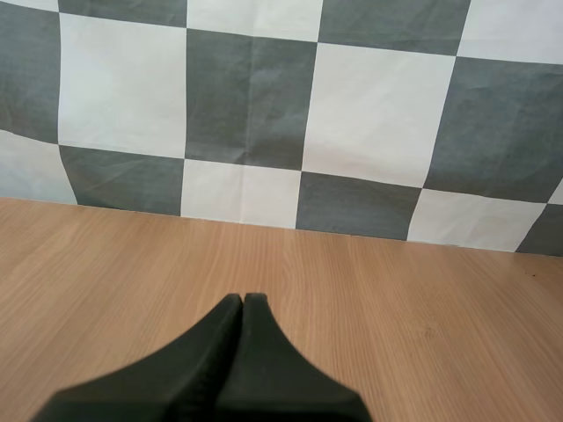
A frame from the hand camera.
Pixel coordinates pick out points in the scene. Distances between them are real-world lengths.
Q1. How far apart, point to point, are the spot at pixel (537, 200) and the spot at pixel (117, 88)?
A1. 55.2 cm

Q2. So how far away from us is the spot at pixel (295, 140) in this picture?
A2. 43.7 cm

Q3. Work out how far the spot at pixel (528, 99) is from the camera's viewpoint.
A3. 38.3 cm

